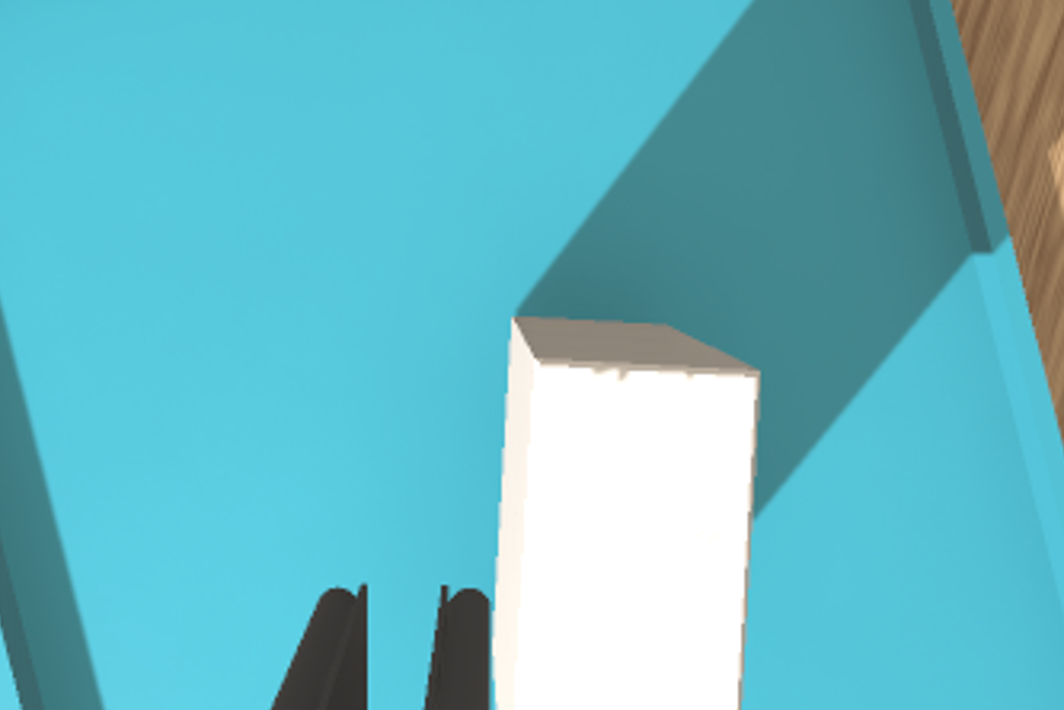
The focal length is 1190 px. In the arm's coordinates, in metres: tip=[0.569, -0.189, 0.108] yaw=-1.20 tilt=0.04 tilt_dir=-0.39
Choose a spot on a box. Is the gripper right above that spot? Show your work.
Box: pixel (627, 561)
Spot straight below the gripper: (431, 479)
Offset right in the picture ≈ 0.029 m
Offset up in the picture ≈ 0.005 m (measured parallel to the ground, though from here the point appears below the landing spot)
Picture right, in the arm's axes = (cos(yaw), sin(yaw)) = (cos(-1.20), sin(-1.20)) = (0.362, -0.932)
Picture up, in the arm's axes = (-sin(yaw), cos(yaw)) = (0.932, 0.362)
Move = offset right × picture right + offset up × picture up = 0.029 × (0.362, -0.932) + 0.005 × (0.932, 0.362) = (0.015, -0.025) m
New position = tip + move = (0.569, -0.189) + (0.015, -0.025) = (0.584, -0.214) m
Length of the move = √(0.015² + (-0.025)²) = 0.029 m
Lined up (within 0.02 m)? 0.029 ≥ 0.02, so no
